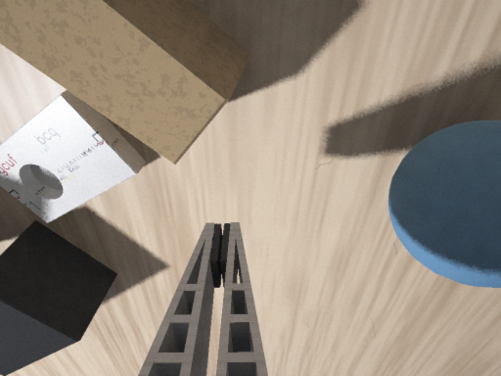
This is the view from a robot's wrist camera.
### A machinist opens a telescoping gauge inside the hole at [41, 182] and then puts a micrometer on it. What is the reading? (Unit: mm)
~19 millimetres

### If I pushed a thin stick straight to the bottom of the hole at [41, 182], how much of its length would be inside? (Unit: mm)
~7 millimetres

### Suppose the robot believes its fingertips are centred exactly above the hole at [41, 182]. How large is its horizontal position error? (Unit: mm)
~87 millimetres

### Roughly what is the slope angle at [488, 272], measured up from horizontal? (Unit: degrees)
~12 deg

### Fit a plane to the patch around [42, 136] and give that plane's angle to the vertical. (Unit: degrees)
~90 deg

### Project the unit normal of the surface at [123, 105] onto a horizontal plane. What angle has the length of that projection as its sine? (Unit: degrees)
~0 deg

